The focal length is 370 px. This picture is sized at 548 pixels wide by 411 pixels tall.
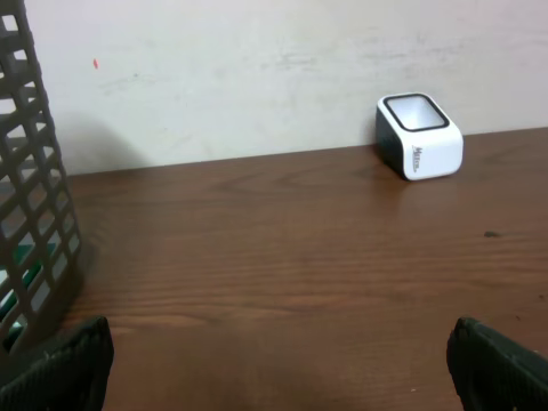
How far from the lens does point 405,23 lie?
0.536 meters

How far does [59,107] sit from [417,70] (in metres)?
0.551

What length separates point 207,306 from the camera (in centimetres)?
33.5

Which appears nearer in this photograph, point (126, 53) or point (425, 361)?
point (425, 361)

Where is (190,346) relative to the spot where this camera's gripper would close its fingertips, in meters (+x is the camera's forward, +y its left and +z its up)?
(0.203, 0.067, -0.080)

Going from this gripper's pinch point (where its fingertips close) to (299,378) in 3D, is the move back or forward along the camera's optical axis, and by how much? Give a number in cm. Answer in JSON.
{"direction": "forward", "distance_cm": 17.1}

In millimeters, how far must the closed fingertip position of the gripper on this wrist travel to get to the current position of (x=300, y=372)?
197

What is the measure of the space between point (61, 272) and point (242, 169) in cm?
30.5

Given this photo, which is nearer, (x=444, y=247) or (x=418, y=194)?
(x=444, y=247)

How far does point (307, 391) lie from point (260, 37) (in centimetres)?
46.4

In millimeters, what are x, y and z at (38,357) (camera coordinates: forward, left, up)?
(72, 46, -30)

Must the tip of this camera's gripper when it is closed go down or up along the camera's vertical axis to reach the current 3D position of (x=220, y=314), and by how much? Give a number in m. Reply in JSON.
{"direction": "down", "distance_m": 0.061}

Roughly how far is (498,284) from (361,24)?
0.398 m

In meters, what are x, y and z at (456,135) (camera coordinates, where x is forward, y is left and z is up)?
(0.483, -0.239, 0.092)

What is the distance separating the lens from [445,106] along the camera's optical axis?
0.603 m

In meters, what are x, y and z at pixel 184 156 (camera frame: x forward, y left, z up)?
(0.616, 0.148, 0.080)

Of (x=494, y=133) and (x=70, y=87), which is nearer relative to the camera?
(x=70, y=87)

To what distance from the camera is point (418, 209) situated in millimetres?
444

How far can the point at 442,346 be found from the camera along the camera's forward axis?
0.917 ft

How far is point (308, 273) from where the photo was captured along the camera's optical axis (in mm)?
362

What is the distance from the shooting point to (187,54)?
0.536 meters

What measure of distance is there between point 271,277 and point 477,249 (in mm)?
211

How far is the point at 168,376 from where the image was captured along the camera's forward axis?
276 mm

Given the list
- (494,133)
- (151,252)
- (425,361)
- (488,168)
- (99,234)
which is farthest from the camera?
(494,133)

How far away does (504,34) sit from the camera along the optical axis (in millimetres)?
553

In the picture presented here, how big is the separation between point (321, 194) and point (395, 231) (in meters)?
0.117

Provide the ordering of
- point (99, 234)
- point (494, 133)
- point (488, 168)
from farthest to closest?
point (494, 133) → point (488, 168) → point (99, 234)
